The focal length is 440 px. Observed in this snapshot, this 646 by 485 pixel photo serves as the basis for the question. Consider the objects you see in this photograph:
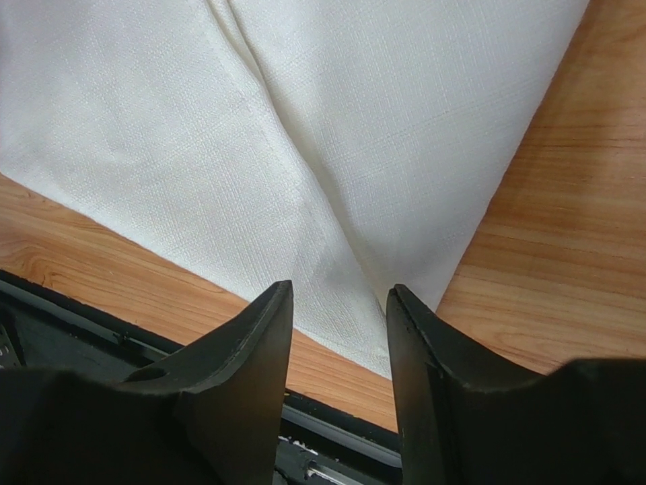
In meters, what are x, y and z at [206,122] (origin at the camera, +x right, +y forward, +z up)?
(-0.048, 0.184, 0.050)

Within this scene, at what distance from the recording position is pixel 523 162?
0.133 metres

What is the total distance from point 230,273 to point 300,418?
11.8 centimetres

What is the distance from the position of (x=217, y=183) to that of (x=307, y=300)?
0.211 feet

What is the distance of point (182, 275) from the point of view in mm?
248

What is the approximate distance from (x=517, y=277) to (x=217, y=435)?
121 mm

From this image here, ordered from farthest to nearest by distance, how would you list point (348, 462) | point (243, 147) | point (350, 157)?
point (348, 462) → point (243, 147) → point (350, 157)

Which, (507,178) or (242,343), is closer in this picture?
(242,343)

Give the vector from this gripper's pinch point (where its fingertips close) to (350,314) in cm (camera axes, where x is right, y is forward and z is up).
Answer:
(0.7, 3.8, -1.5)

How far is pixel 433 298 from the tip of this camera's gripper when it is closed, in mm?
41

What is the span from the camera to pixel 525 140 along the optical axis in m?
0.130

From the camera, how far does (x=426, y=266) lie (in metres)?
0.160

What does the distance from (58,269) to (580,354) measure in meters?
0.330

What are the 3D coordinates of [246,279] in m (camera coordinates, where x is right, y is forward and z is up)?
(-0.034, 0.199, -0.017)

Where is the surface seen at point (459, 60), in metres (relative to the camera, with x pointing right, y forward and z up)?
(0.041, 0.128, 0.055)

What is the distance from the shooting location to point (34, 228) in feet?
1.023

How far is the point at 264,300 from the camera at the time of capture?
4.86 inches

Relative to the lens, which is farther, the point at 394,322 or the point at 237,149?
the point at 237,149

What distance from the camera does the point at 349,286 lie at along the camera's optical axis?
0.600ft

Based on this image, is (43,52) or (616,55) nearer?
(616,55)

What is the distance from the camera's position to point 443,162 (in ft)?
0.467

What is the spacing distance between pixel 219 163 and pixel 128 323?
177mm

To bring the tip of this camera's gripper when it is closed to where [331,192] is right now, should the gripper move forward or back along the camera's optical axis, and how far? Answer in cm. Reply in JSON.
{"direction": "forward", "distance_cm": 2.0}

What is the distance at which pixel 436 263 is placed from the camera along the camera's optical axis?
158mm

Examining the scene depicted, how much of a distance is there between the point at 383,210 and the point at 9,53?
18.1 cm

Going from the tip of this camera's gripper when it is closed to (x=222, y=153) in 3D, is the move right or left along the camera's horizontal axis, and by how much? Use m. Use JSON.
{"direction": "left", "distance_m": 0.048}

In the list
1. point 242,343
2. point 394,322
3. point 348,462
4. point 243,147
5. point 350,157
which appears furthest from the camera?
point 348,462
